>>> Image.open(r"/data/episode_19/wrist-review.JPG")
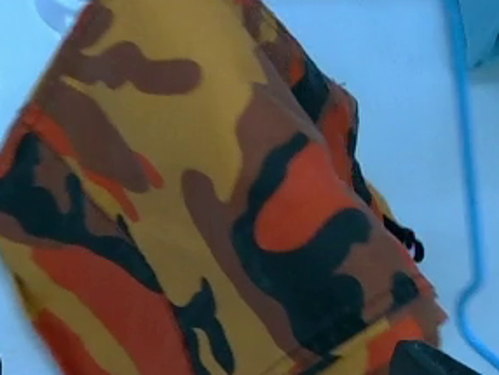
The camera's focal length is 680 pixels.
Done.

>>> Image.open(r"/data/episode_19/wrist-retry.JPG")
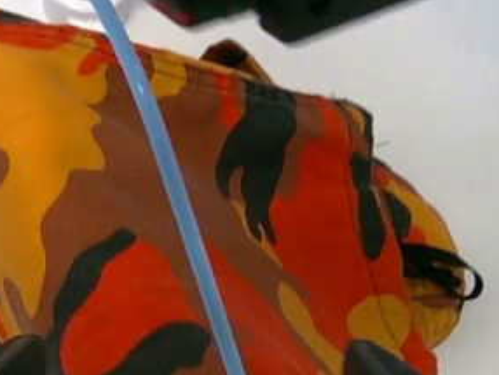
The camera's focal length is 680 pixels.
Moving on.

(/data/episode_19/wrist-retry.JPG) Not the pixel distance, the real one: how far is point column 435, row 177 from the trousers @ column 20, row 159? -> Roughly 332 millimetres
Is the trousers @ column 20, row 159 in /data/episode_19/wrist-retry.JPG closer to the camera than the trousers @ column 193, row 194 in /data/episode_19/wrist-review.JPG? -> Yes
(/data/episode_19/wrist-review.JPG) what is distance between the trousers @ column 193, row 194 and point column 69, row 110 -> Roughly 88 millimetres
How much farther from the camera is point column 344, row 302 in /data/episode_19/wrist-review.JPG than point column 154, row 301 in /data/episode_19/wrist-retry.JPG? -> 45 millimetres
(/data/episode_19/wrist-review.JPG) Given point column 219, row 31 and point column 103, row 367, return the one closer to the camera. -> Point column 219, row 31
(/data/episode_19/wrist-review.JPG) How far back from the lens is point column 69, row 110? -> Roughly 342 millimetres
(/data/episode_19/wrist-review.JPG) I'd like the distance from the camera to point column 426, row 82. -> Roughly 658 millimetres
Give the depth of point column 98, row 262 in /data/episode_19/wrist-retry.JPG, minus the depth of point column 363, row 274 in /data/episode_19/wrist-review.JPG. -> -36 millimetres
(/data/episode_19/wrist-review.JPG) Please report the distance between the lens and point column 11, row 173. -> Roughly 392 millimetres
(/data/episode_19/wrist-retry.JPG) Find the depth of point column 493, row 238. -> Roughly 481 millimetres
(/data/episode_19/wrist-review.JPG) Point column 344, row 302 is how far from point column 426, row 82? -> Roughly 444 millimetres
